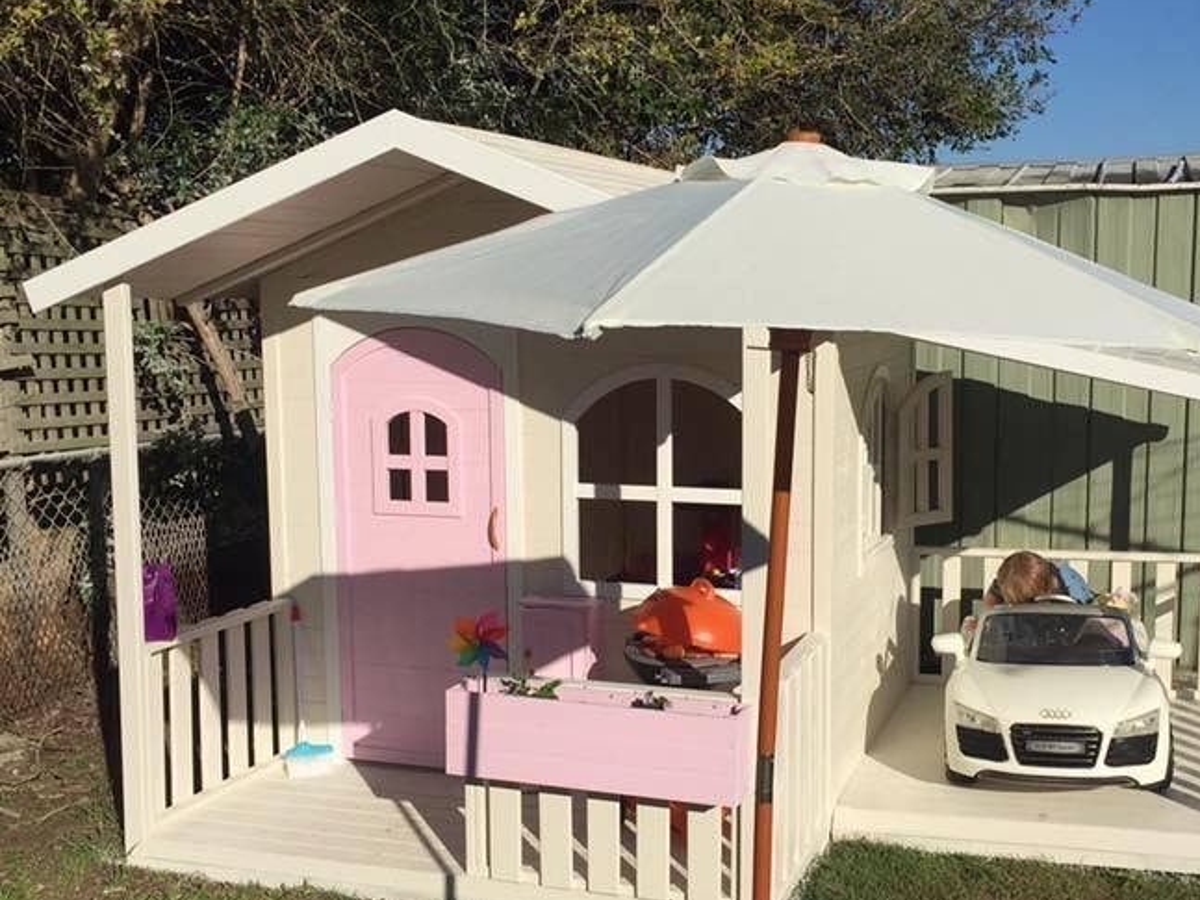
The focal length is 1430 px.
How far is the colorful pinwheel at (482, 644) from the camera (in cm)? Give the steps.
Opposite edges: (482, 614), (482, 684)
Real size: about 30.5 cm
Size in the image = 684 - 614 = 70 px
Depth = focal length * real size / size in the image = 1430 * 30.5 / 70 = 623.1 cm
